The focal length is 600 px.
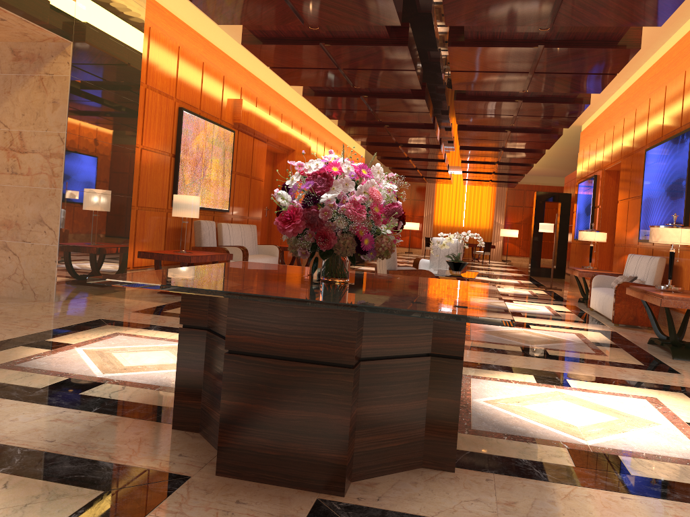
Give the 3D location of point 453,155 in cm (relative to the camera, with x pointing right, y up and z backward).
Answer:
(425, 311, -2332)

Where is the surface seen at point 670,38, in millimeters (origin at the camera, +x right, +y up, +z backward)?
(4818, 2900, -8830)

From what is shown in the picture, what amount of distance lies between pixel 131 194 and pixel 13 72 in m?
1.89

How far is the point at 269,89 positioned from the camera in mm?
12410

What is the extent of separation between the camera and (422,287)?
2.95 metres

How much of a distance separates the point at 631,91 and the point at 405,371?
1015 cm

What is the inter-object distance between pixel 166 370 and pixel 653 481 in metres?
2.81

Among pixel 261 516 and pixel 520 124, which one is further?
pixel 520 124

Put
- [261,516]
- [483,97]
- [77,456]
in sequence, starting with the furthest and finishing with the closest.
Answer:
[483,97] → [77,456] → [261,516]

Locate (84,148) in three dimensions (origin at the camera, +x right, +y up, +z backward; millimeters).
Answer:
(-2870, 951, -6581)

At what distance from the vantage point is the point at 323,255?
2755 mm

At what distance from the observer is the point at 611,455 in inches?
114

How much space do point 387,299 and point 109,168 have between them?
570 cm

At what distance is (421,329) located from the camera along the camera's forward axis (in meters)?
2.53

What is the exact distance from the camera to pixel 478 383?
163 inches

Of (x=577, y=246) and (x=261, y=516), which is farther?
(x=577, y=246)

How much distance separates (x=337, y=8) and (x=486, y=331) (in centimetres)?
378

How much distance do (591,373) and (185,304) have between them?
3432mm

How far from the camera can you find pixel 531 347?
574 centimetres

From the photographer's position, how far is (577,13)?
5.85 metres

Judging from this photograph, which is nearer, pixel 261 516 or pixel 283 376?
pixel 261 516

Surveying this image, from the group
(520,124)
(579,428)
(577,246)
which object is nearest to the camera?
(579,428)

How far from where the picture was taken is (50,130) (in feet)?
20.7
